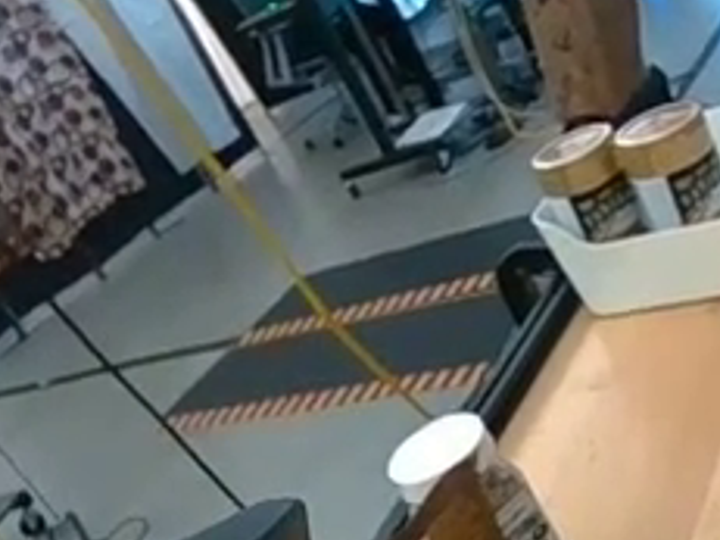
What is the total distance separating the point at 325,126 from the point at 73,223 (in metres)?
1.444

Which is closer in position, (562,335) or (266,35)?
(562,335)

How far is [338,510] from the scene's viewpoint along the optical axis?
2.445m

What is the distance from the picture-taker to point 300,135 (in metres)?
6.265

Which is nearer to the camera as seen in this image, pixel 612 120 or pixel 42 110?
pixel 612 120

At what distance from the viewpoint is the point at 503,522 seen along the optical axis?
0.413 meters

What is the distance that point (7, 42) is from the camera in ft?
18.314

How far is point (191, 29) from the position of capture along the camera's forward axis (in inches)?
212.65

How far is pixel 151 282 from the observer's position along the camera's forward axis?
548.8cm

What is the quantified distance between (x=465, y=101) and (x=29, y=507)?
2.658 m

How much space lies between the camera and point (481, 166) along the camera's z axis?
4416mm

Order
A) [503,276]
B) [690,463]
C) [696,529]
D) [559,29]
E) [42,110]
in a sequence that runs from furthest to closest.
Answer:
[42,110] > [559,29] > [503,276] > [690,463] > [696,529]

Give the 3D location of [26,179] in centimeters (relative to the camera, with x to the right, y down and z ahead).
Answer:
(-158.7, -42.2, 551.7)

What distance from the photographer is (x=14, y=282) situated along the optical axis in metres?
5.499

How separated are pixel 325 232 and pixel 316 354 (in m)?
1.337

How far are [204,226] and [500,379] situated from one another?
5.504 meters

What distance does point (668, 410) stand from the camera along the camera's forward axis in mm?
550

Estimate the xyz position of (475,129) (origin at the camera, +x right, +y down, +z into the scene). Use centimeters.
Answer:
(54.9, -64.6, 477.0)

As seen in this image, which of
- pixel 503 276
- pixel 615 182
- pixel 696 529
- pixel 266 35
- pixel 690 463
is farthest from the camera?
pixel 266 35

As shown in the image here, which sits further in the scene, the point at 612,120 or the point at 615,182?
the point at 612,120

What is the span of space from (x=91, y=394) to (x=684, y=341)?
395.2cm

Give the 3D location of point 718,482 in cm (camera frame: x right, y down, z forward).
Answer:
(17.6, 10.4, 47.2)

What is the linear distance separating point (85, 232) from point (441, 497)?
5683 mm
